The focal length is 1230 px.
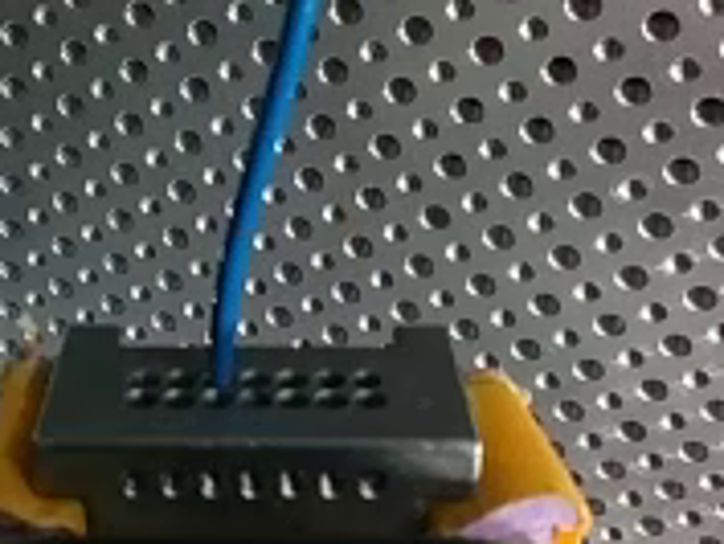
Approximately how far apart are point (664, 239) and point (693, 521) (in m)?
0.122

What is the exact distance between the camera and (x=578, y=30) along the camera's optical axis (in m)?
0.331

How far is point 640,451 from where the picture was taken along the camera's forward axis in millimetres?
422

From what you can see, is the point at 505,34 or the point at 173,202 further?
the point at 173,202

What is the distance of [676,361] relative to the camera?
39.4 centimetres

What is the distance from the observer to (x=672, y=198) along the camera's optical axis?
35.7 centimetres

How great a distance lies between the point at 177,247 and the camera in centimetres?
41.3

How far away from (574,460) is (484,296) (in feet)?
0.244

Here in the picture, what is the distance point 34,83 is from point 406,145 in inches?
4.75

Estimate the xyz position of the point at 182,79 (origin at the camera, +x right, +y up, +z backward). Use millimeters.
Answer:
(-55, 59, -370)

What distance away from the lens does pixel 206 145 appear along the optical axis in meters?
0.383

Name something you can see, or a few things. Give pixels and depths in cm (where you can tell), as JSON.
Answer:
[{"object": "perforated table", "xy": [697, 218], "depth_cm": 36.0}, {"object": "black connector", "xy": [255, 402]}]

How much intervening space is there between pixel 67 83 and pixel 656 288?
191 mm

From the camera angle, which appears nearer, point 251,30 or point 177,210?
point 251,30

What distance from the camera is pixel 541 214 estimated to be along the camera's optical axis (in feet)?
1.231

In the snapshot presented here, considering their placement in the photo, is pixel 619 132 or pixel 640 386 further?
pixel 640 386

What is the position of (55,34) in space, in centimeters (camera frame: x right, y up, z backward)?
(-9.4, 7.3, -36.9)

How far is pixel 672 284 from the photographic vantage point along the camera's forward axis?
376 millimetres
